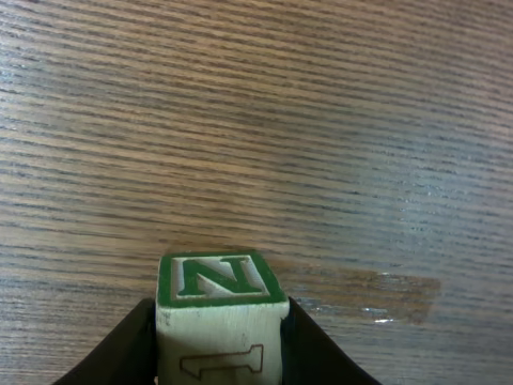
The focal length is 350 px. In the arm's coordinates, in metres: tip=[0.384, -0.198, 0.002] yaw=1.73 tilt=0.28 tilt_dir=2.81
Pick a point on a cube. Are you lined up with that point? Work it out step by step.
Cube: at (221, 298)
Going straight down, the gripper lands at: (216, 316)
Offset right in the picture ≈ -0.001 m
Offset up in the picture ≈ 0.014 m
Picture right, in the arm's axes = (cos(yaw), sin(yaw)) = (cos(1.73), sin(1.73)) = (-0.159, 0.987)
Picture up, in the arm's axes = (-sin(yaw), cos(yaw)) = (-0.987, -0.159)
Move = offset right × picture right + offset up × picture up = -0.001 × (-0.159, 0.987) + 0.014 × (-0.987, -0.159) = (-0.014, -0.003) m
New position = tip + move = (0.384, -0.198) + (-0.014, -0.003) = (0.370, -0.201) m
Length of the move = √((-0.014)² + (-0.003)²) = 0.014 m
Lined up (within 0.02 m)? 0.014 < 0.02, so yes
